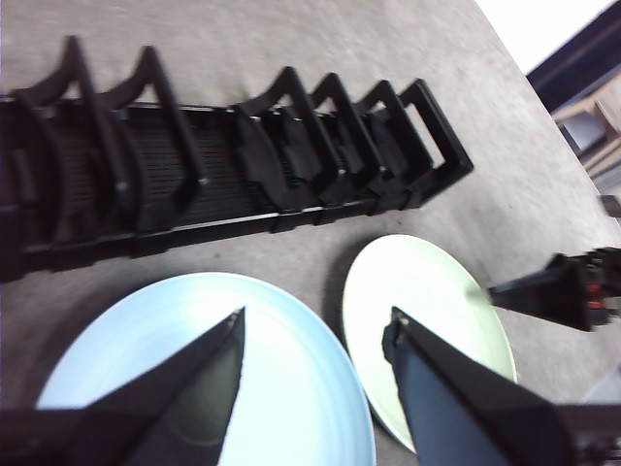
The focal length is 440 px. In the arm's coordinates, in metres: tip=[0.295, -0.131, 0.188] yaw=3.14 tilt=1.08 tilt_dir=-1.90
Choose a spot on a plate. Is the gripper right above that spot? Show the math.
Plate: pixel (301, 410)
Going straight down, the gripper lands at: (153, 450)
Offset right in the image ≈ 0.093 m
Offset up in the image ≈ 0.033 m
Image right, in the arm's axes = (cos(yaw), sin(yaw)) = (cos(3.14), sin(3.14)) = (-1.000, 0.002)
Image up, in the arm's axes = (-sin(yaw), cos(yaw)) = (-0.002, -1.000)
Move = offset right × image right + offset up × image up = 0.093 × (-1.000, 0.002) + 0.033 × (-0.002, -1.000) = (-0.093, -0.033) m
New position = tip + move = (0.295, -0.131) + (-0.093, -0.033) = (0.202, -0.164) m
Distance to move = √((-0.093)² + (-0.033)²) = 0.099 m
Lined up (within 0.02 m)? 0.099 ≥ 0.02, so no
